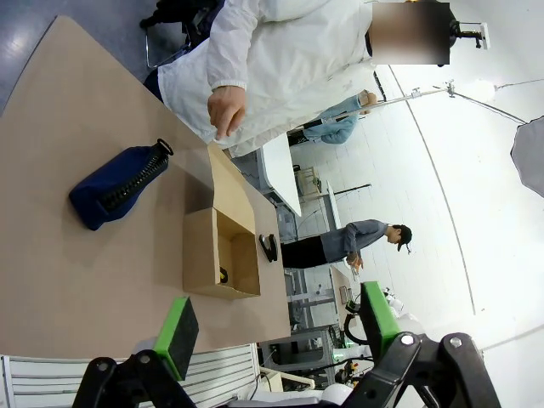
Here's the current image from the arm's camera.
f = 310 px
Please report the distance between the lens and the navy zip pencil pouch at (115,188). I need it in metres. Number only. 0.407
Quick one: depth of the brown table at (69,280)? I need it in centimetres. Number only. 37.5
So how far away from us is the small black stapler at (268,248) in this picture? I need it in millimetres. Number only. 1182
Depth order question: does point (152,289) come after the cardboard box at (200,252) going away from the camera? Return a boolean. false
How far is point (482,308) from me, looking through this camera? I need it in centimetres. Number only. 332.2
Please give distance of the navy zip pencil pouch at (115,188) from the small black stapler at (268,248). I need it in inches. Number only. 32.4
